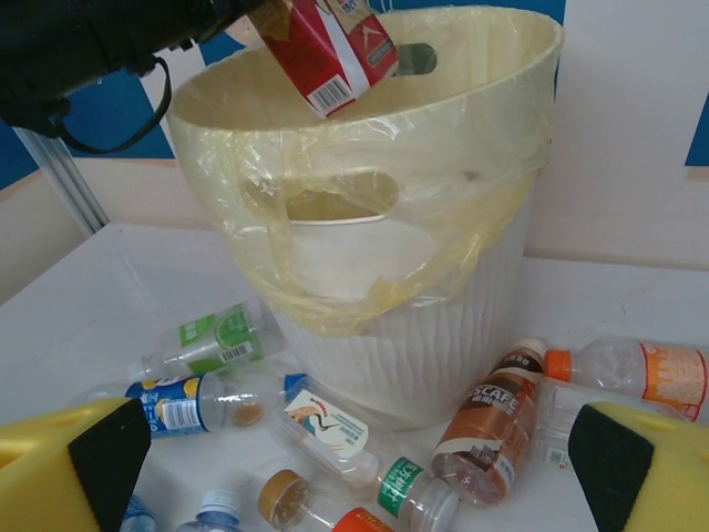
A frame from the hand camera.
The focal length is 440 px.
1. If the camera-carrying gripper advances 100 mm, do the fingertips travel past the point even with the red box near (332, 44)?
nope
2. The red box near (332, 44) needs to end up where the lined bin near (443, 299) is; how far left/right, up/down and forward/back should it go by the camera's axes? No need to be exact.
right 63 mm; down 162 mm; back 37 mm
